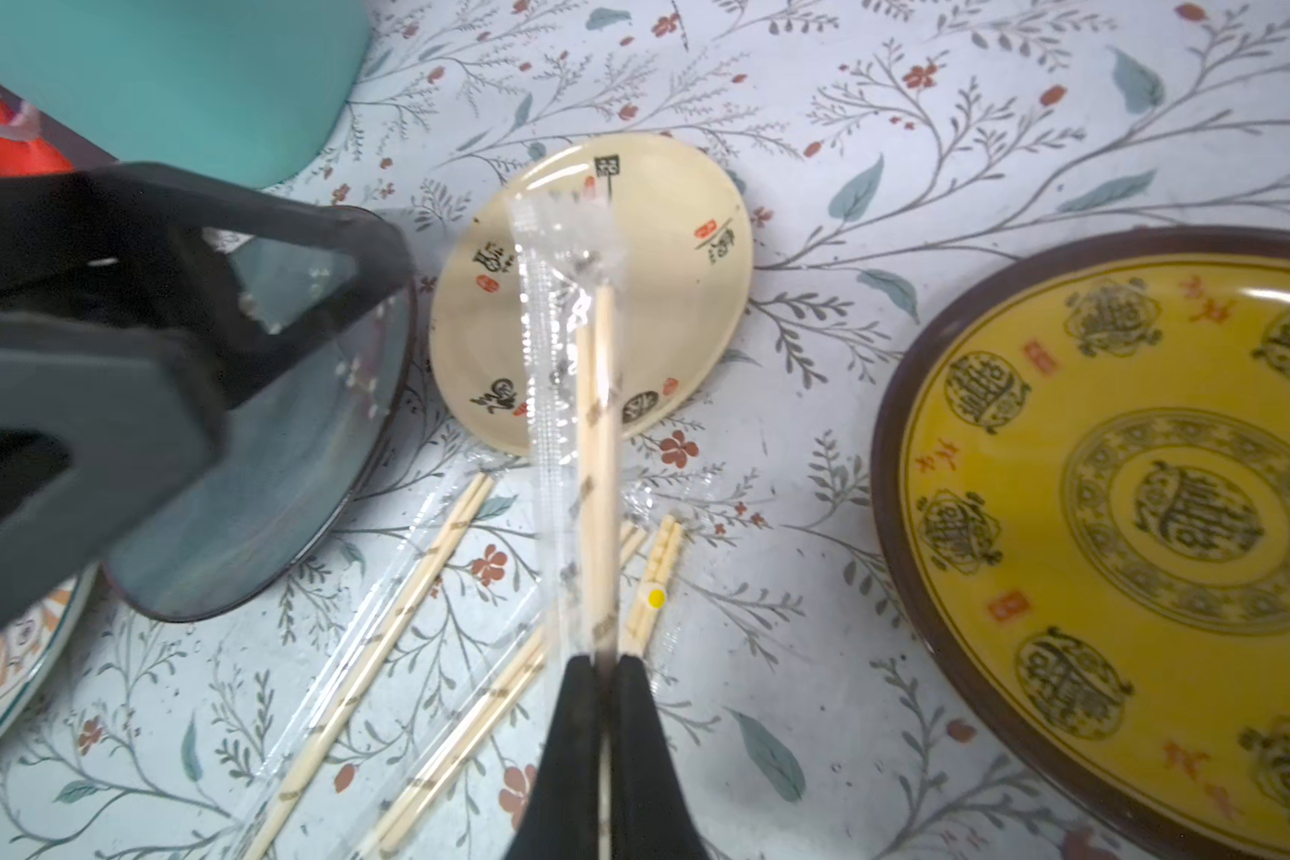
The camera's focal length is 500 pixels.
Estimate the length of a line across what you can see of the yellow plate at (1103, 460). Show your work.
Actual size ≈ 14.5 cm
Edges: (1101, 238), (1101, 816)
Size in pixels = 816 - 238 = 578 px
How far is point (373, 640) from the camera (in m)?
0.208
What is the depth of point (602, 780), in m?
0.082
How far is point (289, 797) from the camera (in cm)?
19.7
